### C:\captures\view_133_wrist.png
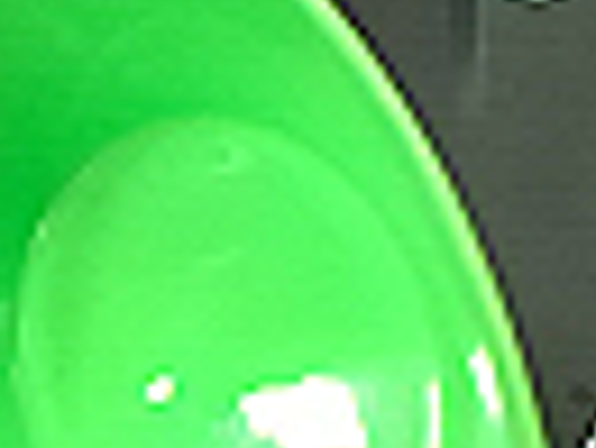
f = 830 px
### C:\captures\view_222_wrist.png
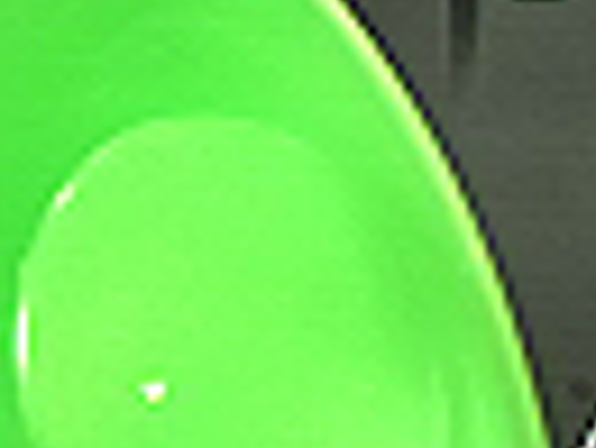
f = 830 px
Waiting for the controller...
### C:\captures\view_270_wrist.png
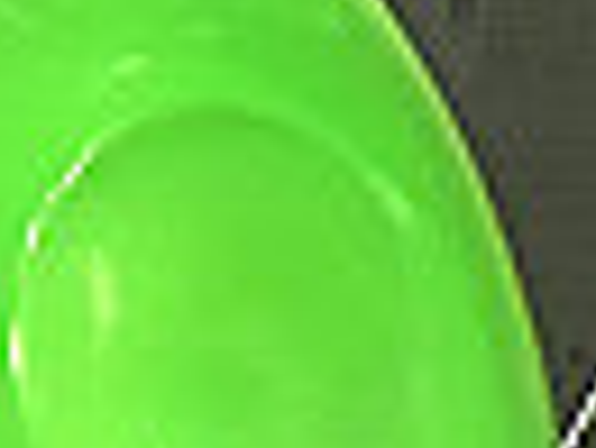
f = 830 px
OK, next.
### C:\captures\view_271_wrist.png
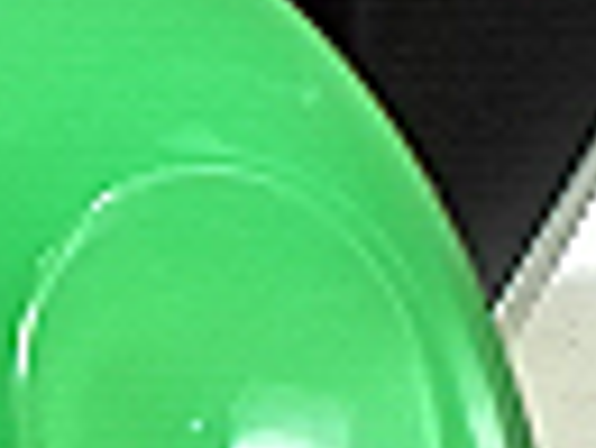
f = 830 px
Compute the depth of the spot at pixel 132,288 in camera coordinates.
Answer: Approximately 0.182 meters.
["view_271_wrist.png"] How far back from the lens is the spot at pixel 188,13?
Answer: It's 0.139 meters away.
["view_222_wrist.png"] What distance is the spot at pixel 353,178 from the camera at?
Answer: The depth is 0.146 meters.
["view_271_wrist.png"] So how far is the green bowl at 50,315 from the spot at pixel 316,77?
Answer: Just about 0.098 meters.
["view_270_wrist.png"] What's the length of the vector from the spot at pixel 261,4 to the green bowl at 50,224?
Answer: Looks like 0.074 meters.
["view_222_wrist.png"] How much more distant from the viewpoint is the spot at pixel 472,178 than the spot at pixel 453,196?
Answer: 0.307 meters behind.
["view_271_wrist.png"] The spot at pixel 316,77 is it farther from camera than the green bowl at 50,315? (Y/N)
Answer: N
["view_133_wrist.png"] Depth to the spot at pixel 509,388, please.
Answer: About 0.124 meters.
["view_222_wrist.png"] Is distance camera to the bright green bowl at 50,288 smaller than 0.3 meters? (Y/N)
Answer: Y
